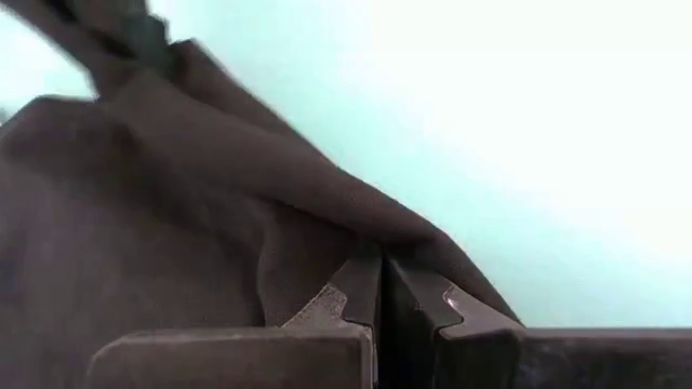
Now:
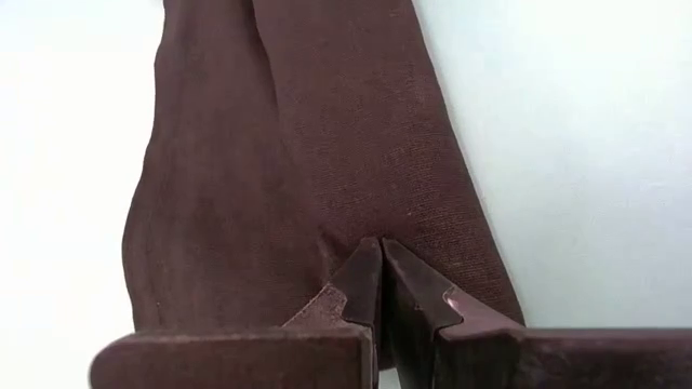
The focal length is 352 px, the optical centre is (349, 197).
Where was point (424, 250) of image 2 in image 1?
moved
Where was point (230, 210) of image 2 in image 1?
out of view
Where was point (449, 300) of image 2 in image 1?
on the gripper
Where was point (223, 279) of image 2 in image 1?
out of view
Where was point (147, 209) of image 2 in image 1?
out of view
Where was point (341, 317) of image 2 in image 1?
on the gripper
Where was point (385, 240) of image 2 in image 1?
on the gripper
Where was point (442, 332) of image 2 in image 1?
on the gripper
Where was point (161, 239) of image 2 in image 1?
out of view
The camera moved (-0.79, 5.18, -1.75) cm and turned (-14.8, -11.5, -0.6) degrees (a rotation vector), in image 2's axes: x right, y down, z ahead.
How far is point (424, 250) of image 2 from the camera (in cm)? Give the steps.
Same point in image 1: it moved, so can't triangulate
Depth ~ 11.8 cm
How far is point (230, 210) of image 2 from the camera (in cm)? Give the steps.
Same point in image 1: out of view, so can't triangulate
Depth ~ 14.7 cm
